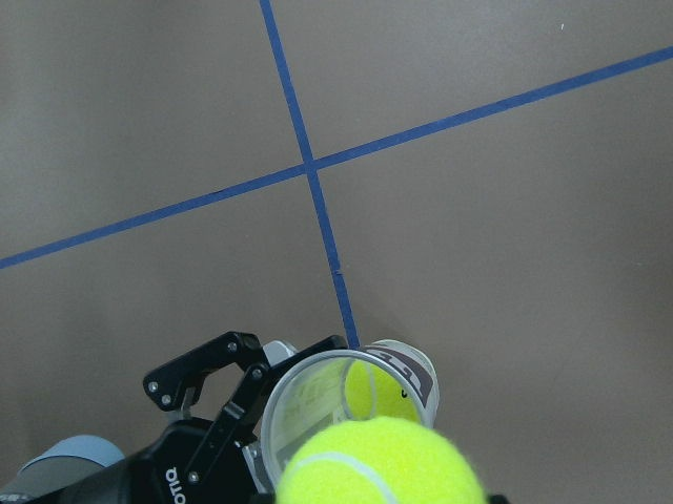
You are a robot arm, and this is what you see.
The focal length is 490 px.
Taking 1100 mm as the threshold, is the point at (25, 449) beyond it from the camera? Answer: no
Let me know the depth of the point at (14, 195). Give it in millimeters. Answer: roughly 521 mm
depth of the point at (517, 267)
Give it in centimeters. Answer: roughly 41.2 cm
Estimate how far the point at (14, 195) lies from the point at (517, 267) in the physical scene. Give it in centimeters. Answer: roughly 51.8 cm
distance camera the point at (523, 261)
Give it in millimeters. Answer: roughly 412 mm
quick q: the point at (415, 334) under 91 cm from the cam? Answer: yes
